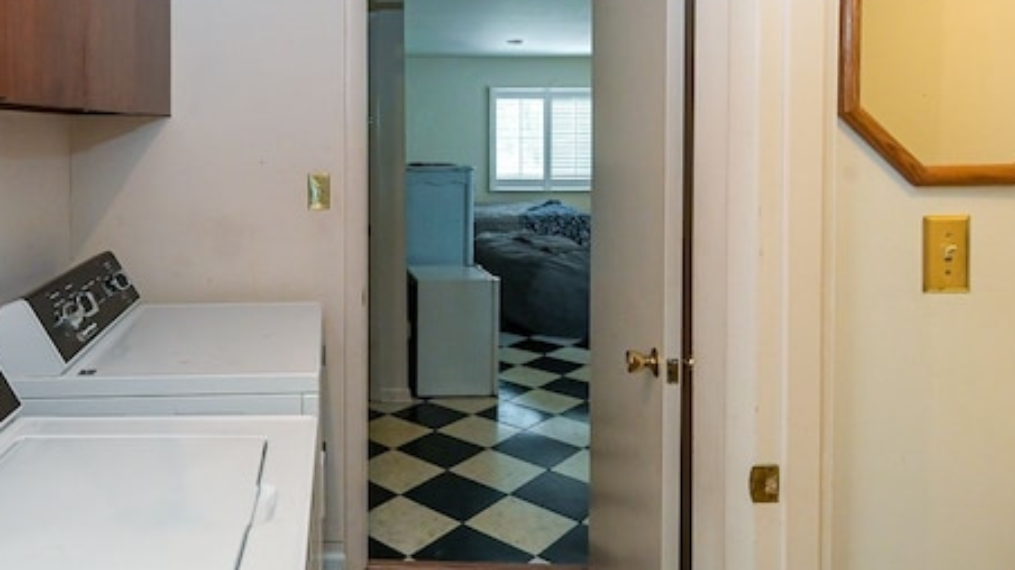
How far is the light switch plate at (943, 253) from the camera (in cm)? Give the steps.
Edges: (946, 215), (946, 293)
Real span ≈ 9.4 cm
Apparent span = 293 - 215 = 78 px
Focal length ≈ 1110 px
Distance = focal length · real span / apparent span = 1110 · 9.4 / 78 = 133.8 cm
